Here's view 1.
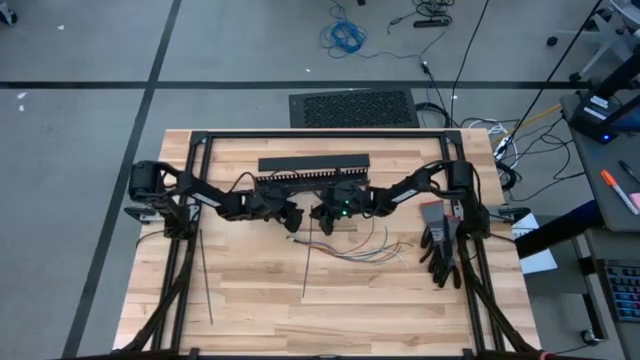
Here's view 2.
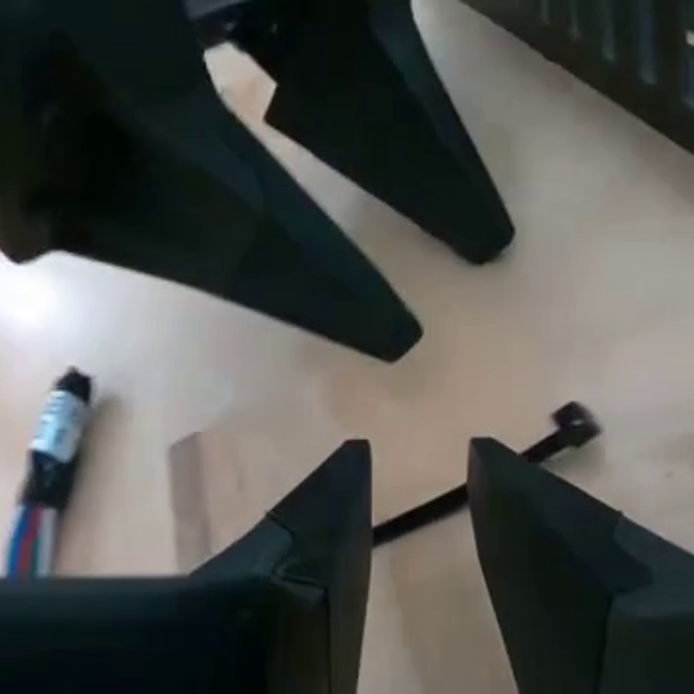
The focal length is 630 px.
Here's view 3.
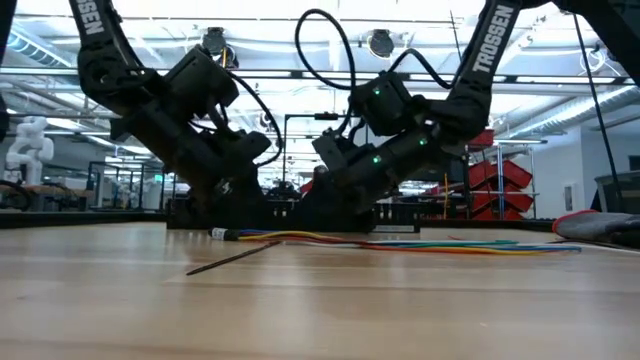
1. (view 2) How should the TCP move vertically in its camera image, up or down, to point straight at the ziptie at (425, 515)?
down
